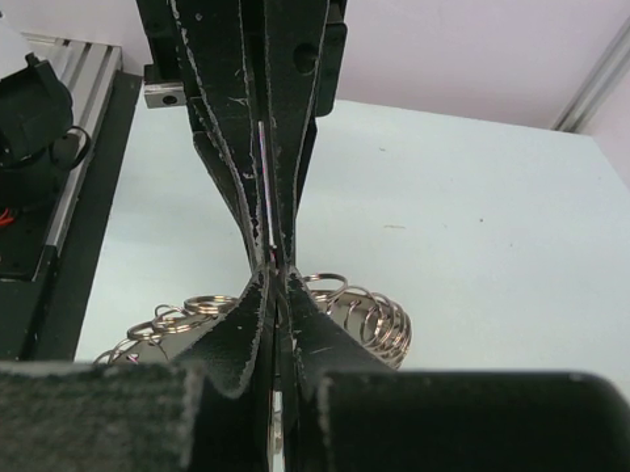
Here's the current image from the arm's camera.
| distance from camera to the spot at (269, 16) (cm) | 14.4 |
| farther object (the spot at (454, 222) | the spot at (507, 100)) | spot at (507, 100) |
| closer to camera (the spot at (418, 325) vs the spot at (613, 43)) | spot at (418, 325) |
| real distance the spot at (344, 274) to the spot at (418, 325) (cm) | 8.8 |
| depth to the spot at (344, 274) (cm) | 53.7 |
| camera-to-spot at (580, 261) distance (cm) | 63.5 |
| distance between the spot at (580, 261) and the spot at (454, 222) (cm) | 15.8 |
